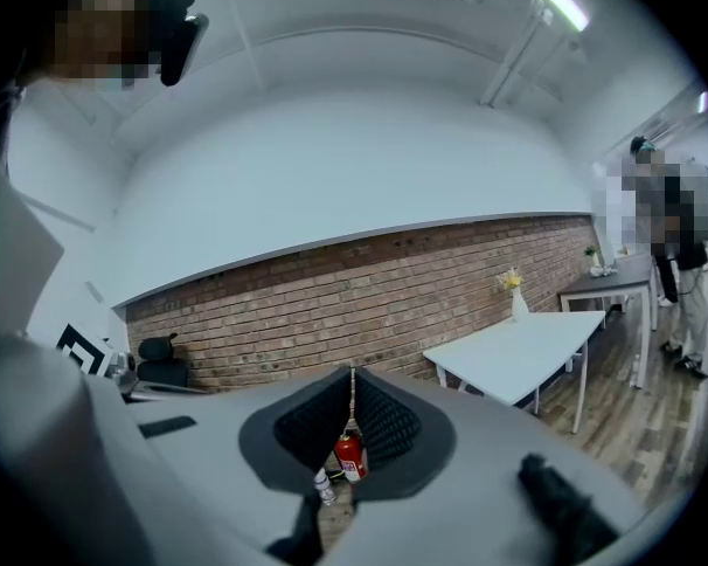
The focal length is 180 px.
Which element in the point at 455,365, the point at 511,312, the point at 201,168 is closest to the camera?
the point at 455,365

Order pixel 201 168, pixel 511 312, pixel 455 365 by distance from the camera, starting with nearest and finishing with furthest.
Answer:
pixel 455 365, pixel 201 168, pixel 511 312

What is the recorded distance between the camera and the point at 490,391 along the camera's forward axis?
40.2cm

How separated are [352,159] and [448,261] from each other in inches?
32.80

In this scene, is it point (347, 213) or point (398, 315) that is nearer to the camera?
point (347, 213)

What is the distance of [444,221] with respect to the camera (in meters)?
0.941

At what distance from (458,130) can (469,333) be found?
1.554 m

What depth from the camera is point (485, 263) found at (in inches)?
40.65

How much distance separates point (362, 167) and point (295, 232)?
531 millimetres

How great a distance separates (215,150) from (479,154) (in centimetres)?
189.5

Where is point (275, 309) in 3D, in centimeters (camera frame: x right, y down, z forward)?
(-43.9, 14.7, 93.1)

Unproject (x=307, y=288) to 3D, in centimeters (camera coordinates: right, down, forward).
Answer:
(-25.4, 2.9, 95.5)

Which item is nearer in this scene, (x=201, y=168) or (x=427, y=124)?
(x=201, y=168)

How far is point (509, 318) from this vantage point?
0.965 meters

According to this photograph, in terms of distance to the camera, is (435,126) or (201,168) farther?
(435,126)

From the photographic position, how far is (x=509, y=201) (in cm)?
97.4

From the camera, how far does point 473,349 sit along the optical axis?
29.18 inches

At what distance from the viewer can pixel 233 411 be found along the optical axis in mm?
51

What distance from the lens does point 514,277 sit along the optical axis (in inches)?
32.65

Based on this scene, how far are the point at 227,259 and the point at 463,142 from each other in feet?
5.914

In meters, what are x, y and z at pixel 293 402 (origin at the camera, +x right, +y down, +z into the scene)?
(-0.025, 0.050, 0.064)

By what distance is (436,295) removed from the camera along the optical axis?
98.0 cm

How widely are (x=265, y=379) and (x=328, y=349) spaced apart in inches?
16.30
